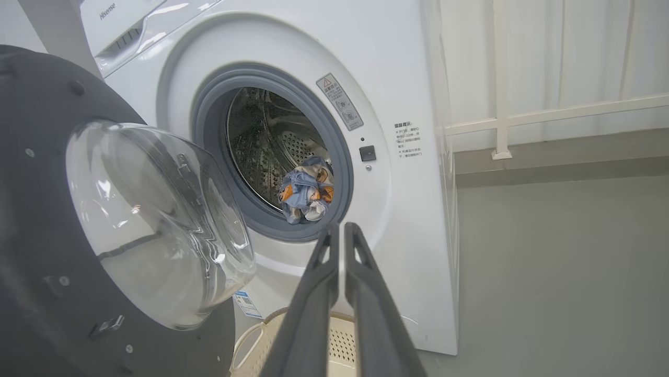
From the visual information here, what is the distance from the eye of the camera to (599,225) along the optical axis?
70.8 cm

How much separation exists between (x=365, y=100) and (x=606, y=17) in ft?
3.519

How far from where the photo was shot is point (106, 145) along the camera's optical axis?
0.852ft

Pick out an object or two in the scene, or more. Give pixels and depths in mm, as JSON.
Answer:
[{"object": "clothes", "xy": [306, 193], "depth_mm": 513}]

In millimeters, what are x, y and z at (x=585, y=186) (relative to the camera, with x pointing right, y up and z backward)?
(901, 88, -874)

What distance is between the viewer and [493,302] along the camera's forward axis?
611mm

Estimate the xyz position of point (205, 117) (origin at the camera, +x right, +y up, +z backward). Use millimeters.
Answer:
(-227, 167, -454)

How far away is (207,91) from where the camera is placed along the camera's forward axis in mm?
423

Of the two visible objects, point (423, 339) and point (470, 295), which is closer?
point (423, 339)

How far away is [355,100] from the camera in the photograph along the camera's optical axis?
0.338 m

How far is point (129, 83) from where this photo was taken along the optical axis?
46.0 centimetres

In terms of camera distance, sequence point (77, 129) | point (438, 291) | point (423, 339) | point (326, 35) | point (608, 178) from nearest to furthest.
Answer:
point (77, 129) → point (326, 35) → point (438, 291) → point (423, 339) → point (608, 178)

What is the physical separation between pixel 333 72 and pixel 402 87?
0.312ft

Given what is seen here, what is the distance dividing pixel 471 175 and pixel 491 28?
54.8 cm

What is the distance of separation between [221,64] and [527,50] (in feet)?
3.560

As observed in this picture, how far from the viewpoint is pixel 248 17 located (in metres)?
0.326

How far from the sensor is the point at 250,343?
0.542 metres

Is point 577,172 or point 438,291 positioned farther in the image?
point 577,172
